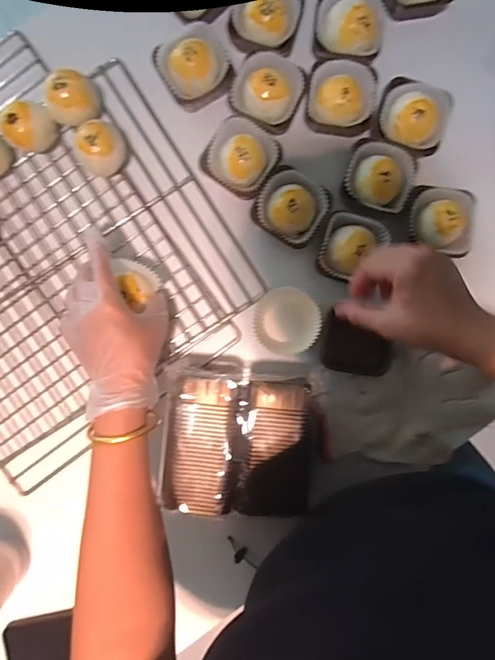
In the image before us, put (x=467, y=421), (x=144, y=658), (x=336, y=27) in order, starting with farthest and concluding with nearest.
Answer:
(x=467, y=421) > (x=336, y=27) > (x=144, y=658)

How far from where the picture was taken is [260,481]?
1.397ft

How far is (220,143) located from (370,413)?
344 mm

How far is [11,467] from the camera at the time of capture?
0.486 metres

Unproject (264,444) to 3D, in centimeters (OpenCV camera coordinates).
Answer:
(1.7, 11.6, 42.6)

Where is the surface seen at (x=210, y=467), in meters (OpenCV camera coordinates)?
(-0.036, 0.137, 0.420)

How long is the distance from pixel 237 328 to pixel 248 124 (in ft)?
0.724

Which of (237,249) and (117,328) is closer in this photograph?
(117,328)

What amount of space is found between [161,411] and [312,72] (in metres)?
0.392

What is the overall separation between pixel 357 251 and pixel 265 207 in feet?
0.361

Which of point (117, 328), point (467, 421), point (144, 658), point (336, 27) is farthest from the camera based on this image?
point (467, 421)

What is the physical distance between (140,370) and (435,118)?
0.397 metres

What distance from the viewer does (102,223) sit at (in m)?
0.482

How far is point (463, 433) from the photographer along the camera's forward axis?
19.80 inches

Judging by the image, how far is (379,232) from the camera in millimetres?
463

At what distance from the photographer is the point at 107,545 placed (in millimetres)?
336

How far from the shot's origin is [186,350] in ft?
1.584

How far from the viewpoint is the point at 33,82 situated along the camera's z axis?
0.486 meters

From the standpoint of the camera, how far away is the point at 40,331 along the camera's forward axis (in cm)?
48.5

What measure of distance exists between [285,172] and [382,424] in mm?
303

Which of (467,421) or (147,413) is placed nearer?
(147,413)

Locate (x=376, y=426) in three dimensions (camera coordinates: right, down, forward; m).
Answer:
(0.150, 0.111, 0.490)

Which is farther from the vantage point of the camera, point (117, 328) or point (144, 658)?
point (117, 328)
